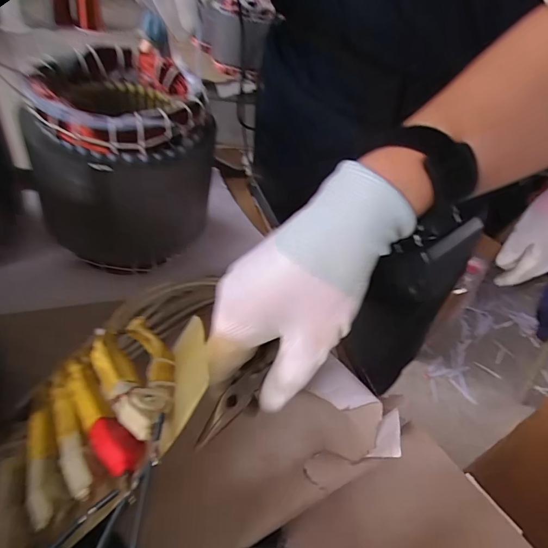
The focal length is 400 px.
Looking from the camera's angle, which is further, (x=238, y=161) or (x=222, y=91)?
(x=238, y=161)

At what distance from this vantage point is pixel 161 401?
0.191 metres

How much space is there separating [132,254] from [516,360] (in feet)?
5.329

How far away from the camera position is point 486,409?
4.738ft

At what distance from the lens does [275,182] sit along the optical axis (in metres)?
0.561

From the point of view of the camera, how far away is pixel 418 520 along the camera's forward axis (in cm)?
25.7

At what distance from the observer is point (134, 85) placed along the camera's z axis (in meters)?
0.377

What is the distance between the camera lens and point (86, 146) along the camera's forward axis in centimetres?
28.7

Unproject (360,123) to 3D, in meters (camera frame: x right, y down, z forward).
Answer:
(0.106, -0.184, 0.488)

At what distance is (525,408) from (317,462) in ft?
4.962

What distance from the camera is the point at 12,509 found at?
20.0 cm

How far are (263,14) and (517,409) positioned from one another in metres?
1.524

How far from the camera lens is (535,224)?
0.511m

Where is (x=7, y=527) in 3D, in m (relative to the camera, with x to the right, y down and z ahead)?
(-0.130, 0.124, 0.195)

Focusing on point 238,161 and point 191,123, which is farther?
point 238,161

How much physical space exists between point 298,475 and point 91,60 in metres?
0.372

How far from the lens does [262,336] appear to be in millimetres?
222

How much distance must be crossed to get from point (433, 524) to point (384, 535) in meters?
0.033

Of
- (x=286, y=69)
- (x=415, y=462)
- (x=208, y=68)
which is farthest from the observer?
(x=208, y=68)

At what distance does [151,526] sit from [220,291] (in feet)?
0.459

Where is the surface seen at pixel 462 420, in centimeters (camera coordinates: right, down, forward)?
(65.9, 51.3, 139.9)

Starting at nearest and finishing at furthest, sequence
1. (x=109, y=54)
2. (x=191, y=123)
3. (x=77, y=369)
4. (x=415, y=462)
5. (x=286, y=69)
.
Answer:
(x=77, y=369) → (x=415, y=462) → (x=191, y=123) → (x=109, y=54) → (x=286, y=69)

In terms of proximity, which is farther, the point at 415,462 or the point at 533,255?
the point at 533,255
